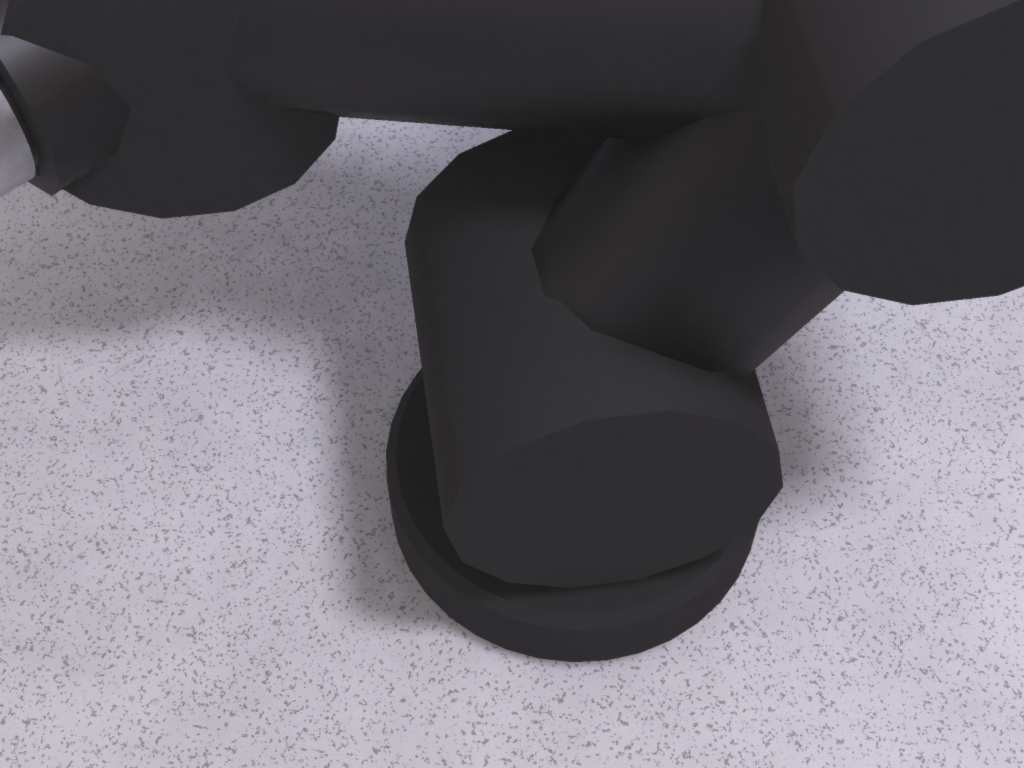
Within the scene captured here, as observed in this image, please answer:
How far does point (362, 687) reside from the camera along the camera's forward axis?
51.3 centimetres

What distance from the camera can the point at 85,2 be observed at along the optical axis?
15.97 inches

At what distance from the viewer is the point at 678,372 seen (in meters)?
0.418

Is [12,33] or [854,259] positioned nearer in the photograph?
[854,259]

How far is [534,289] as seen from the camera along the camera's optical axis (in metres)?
0.435

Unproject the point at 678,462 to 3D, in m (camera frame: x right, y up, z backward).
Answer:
(0.050, -0.023, -0.432)

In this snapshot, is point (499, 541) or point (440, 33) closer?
point (440, 33)

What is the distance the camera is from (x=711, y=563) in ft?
1.646

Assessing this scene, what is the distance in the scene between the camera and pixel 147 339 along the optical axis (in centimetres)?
59.9

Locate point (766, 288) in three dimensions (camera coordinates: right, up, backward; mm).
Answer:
(70, 26, -397)

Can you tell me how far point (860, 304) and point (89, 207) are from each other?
337mm

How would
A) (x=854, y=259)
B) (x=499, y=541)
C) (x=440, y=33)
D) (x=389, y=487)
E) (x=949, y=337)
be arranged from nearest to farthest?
(x=854, y=259) → (x=440, y=33) → (x=499, y=541) → (x=389, y=487) → (x=949, y=337)

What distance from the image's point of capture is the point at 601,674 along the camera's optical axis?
51.6cm

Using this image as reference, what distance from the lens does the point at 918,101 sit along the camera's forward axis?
0.317 meters

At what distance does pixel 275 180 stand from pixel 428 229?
5.2 cm

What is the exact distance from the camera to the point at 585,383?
0.412 metres

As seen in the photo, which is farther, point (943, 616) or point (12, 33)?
point (943, 616)

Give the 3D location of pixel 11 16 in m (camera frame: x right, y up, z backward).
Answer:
(-0.140, 0.103, -0.406)

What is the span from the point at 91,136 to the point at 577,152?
150mm

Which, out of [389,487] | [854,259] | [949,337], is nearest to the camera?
[854,259]

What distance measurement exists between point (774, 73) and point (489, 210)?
0.134 metres

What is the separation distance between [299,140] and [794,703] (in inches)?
10.13

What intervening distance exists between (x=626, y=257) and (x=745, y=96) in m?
0.062
